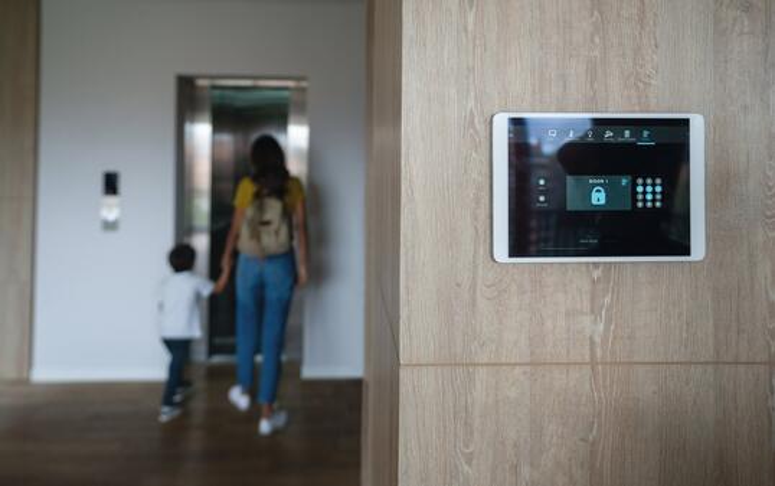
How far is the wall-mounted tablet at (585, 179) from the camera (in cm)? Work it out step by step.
Opposite edges: (491, 187), (705, 187)
Actual span: about 31.2 cm
Span in the image = 705 - 491 = 214 px
Focal length: about 640 px
Distance from the camera = focal length * actual span / span in the image = 640 * 31.2 / 214 = 93.3 cm
